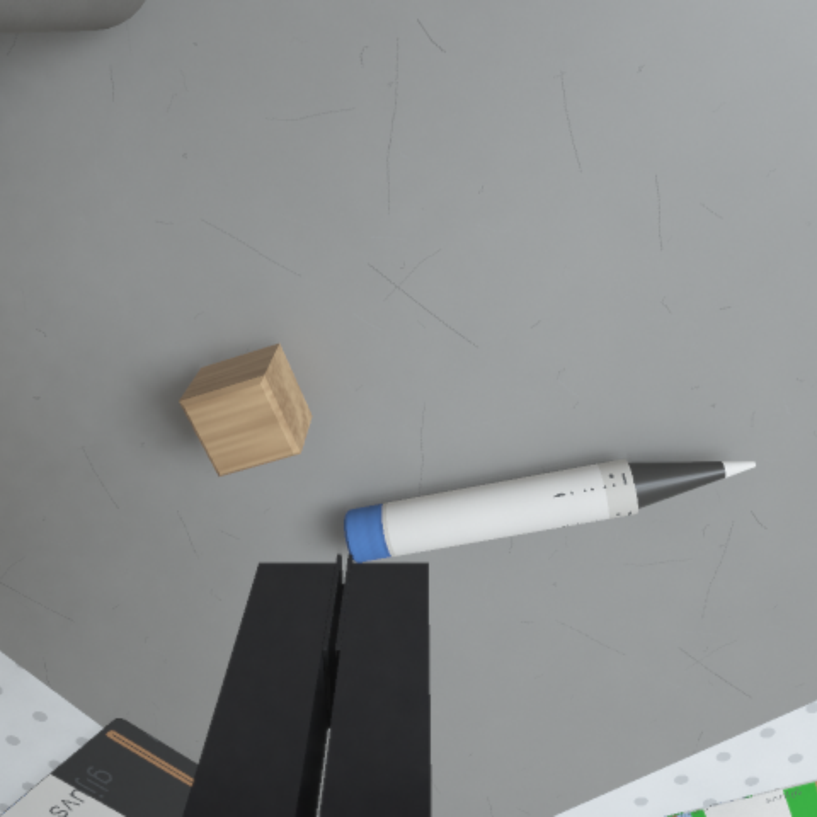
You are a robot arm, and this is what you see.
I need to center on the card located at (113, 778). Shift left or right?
Left.
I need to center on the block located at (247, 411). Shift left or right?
Left.
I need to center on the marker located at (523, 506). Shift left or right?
Right.
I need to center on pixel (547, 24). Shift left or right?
Right.
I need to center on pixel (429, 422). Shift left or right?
Right.
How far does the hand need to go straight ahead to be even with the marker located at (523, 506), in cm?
9.1cm.
